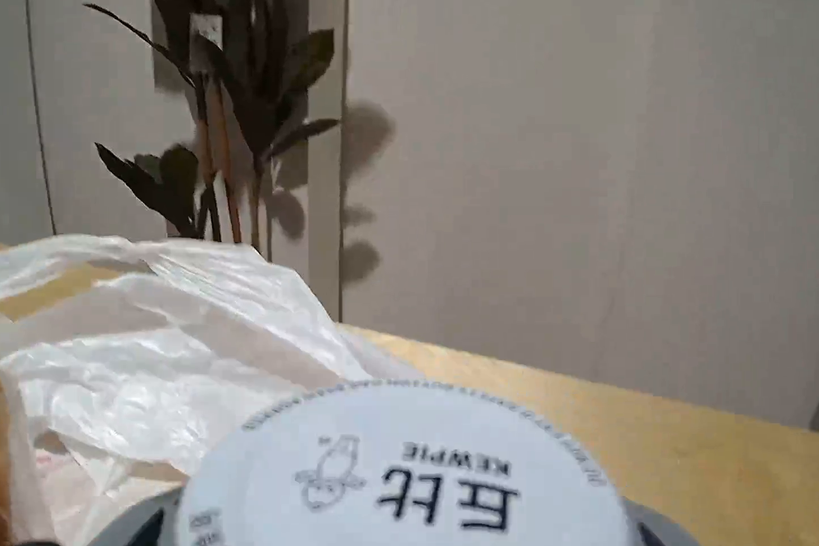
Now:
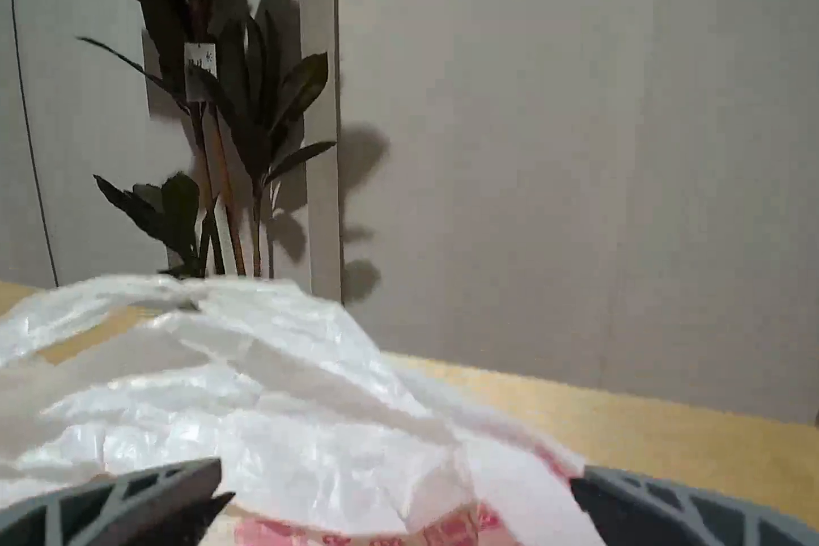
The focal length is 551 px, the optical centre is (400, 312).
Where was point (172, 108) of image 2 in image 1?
[176, 79]
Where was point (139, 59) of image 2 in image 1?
[146, 28]
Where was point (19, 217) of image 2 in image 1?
[22, 183]
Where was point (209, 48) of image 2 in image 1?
[216, 20]
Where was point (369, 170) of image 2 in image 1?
[372, 150]
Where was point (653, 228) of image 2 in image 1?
[654, 223]
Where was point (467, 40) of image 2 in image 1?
[477, 23]
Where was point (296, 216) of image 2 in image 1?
[296, 193]
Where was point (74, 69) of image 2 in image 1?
[83, 37]
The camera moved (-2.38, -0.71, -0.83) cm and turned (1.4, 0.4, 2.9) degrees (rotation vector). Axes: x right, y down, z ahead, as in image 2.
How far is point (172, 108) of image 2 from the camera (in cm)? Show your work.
In image 1: (176, 79)
Lens distortion: too large to triangulate
Estimated depth: about 146.4 cm
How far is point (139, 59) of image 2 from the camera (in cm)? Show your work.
In image 1: (146, 28)
Lens distortion: too large to triangulate
Estimated depth: about 165.5 cm
